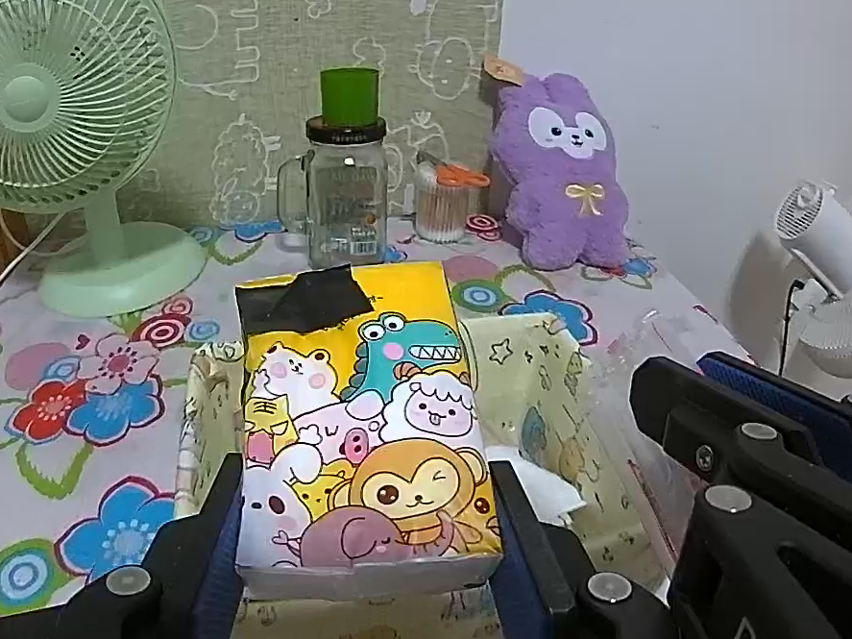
1. hey which is further back, the yellow cartoon-animal tissue pack or the purple plush bunny near (551, 141)
[A] the purple plush bunny [B] the yellow cartoon-animal tissue pack
[A] the purple plush bunny
2. What's the spatial distance between the yellow cartoon-animal tissue pack near (365, 479) and the purple plush bunny near (551, 141)?
[A] 179 millimetres [B] 309 millimetres [C] 103 millimetres [D] 535 millimetres
[D] 535 millimetres
3. For my lab report, what is the width of the yellow cartoon-animal tissue pack?
[A] 76 millimetres [B] 46 millimetres [C] 27 millimetres
[B] 46 millimetres
